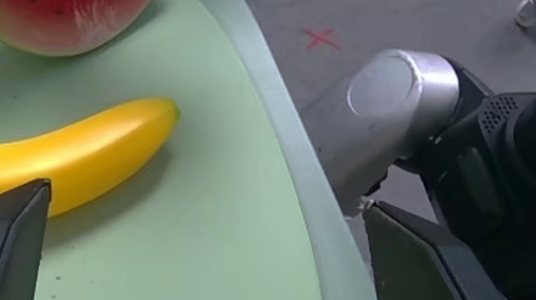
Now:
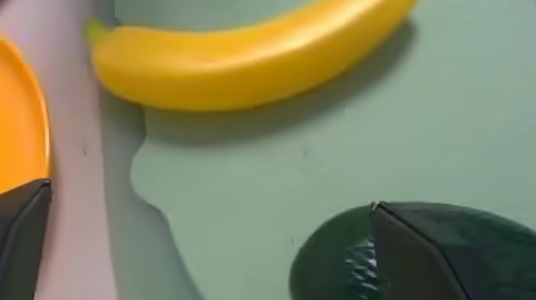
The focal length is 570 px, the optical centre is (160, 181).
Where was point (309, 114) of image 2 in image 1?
[67, 237]
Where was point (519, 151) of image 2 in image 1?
[260, 283]
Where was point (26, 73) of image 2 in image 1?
out of view
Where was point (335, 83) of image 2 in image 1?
[96, 207]
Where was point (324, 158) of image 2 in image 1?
[77, 285]
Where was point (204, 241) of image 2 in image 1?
out of view
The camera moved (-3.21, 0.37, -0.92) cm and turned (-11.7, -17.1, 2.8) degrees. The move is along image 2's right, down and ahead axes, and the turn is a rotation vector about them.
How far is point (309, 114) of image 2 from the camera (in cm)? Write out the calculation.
Same point in image 1: (67, 237)
Lens distortion: small
Corrected for the turn = (67, 237) rotated by (11.7, 17.1, -2.8) degrees = (239, 120)
Parallax in x = 239 − 309 = -70 px
Pixels from centre = 239 − 160 = 79 px
Depth = (focal length × move right − pixels from centre × move ahead) ÷ parallax = (570 × (-3.21) − 79 × (-0.92)) ÷ (-70) = (-1829.7 − (-72.68)) ÷ (-70) = -1757.02 ÷ (-70) = 25.1 cm
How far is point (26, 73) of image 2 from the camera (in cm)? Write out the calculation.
Same point in image 1: out of view, so can't triangulate
Estimated depth ≈ 26.8 cm
